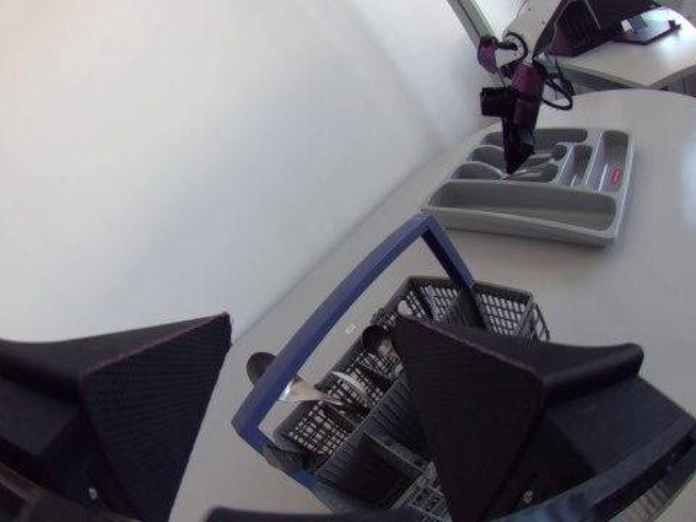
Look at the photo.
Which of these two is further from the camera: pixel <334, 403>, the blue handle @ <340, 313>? pixel <334, 403>
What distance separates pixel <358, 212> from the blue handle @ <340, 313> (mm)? 656 millimetres
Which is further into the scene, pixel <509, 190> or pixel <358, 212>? pixel <358, 212>
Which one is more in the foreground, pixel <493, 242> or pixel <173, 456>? pixel <173, 456>
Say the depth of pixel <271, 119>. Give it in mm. 690 millimetres
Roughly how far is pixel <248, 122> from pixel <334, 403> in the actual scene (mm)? 617 millimetres
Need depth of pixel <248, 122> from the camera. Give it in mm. 664 millimetres
